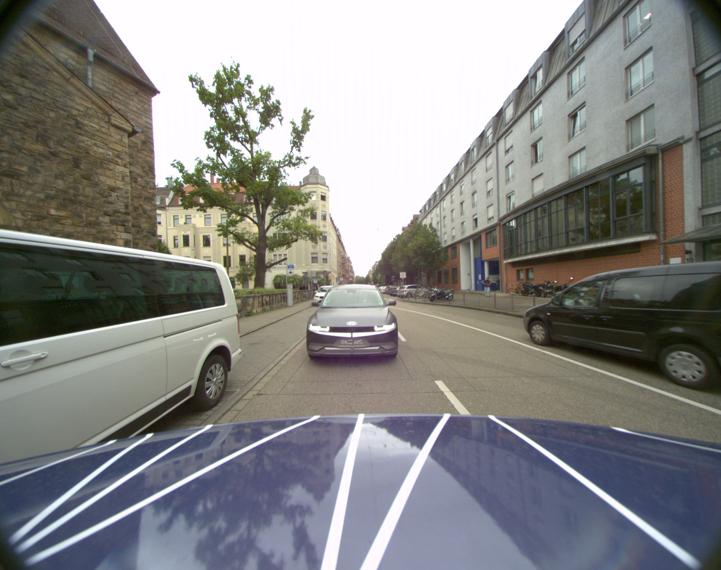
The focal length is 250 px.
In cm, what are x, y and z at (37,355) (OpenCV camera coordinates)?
(-198, 41, 154)

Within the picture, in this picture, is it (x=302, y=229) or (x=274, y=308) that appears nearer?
(x=274, y=308)

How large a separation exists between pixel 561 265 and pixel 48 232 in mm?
25020

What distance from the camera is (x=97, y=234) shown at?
299 inches

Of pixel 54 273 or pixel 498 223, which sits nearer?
pixel 54 273

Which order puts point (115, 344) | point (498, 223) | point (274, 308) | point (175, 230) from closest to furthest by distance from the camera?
point (115, 344)
point (274, 308)
point (498, 223)
point (175, 230)

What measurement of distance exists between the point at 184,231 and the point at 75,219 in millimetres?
41749

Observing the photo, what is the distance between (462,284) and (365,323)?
112ft

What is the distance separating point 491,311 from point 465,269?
23.3 m

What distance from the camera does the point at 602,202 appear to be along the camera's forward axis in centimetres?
1641

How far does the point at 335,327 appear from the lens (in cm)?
485

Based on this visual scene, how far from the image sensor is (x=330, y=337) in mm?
4750

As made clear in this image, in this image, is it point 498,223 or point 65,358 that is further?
point 498,223

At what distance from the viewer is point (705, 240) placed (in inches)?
371

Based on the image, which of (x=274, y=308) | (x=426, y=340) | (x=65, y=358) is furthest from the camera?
(x=274, y=308)

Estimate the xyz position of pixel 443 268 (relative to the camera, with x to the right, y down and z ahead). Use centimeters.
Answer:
(1199, -285, 3701)

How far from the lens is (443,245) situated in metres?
42.9

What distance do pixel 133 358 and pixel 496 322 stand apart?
38.6ft

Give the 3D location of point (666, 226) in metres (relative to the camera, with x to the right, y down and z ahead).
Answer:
(14.04, -2.85, 11.69)

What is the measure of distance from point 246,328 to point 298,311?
6638 millimetres

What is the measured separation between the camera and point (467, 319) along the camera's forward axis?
474 inches

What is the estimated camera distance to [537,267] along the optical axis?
2029cm

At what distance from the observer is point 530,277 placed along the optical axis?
21505mm
